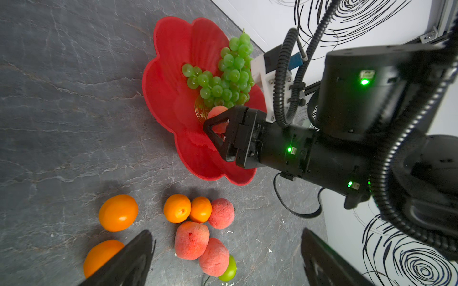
- the grapes at (232, 74) offset from fingertips: right 1.0 centimetres, then up 6.5 centimetres, then forward 22.5 centimetres
